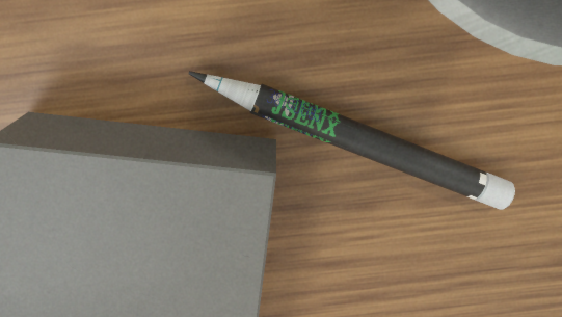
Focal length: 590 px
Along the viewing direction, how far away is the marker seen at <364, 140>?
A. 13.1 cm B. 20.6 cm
B
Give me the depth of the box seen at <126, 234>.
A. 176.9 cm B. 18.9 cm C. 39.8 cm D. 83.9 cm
B
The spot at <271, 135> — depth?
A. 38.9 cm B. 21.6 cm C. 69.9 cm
B
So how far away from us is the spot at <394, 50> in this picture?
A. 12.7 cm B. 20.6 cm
B
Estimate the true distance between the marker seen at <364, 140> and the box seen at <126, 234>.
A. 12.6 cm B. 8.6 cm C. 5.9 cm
B
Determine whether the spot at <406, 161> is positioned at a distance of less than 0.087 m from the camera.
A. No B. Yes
A
